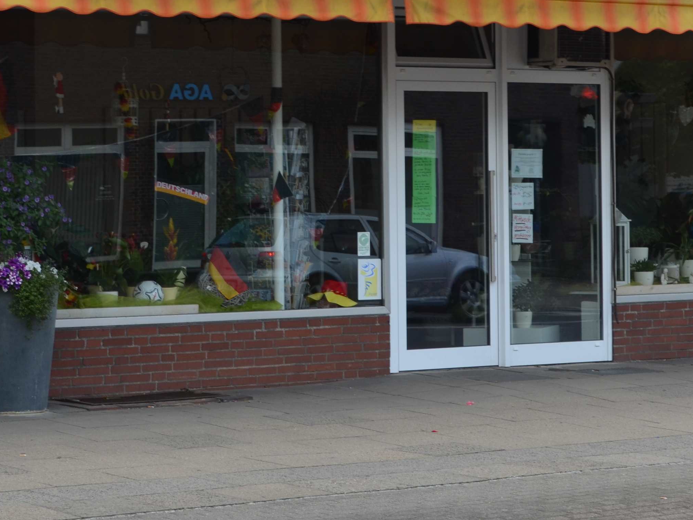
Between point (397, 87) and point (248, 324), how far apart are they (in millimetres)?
2224

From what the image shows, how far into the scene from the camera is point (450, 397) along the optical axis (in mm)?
12924

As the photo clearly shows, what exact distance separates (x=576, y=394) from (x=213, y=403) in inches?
104

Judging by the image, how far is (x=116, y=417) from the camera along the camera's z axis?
1183 centimetres

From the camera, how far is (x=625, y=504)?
8958 mm

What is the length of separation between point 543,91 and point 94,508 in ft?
23.1

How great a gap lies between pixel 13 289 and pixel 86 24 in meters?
2.26

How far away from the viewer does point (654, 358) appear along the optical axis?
15.3 m

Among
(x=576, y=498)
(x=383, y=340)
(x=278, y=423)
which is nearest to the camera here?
(x=576, y=498)

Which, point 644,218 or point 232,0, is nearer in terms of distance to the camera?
point 232,0

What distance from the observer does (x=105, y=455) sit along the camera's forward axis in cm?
1032

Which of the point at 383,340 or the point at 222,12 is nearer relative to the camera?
the point at 222,12

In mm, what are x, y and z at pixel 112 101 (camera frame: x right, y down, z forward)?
(-1698, -1153, 13044)

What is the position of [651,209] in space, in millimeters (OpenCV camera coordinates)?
(2605, -437, 15476)

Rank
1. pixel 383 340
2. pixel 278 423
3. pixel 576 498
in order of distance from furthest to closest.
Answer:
pixel 383 340
pixel 278 423
pixel 576 498

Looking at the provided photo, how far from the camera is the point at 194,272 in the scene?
13406mm

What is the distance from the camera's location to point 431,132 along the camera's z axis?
14.2 meters

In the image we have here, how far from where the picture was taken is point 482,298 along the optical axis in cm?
1448

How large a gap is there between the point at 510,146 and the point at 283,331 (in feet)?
8.20

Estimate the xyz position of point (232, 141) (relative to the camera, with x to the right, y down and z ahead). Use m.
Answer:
(-0.85, -0.89, 13.55)

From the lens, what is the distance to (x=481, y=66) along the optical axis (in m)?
14.3

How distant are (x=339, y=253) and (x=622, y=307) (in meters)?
2.65
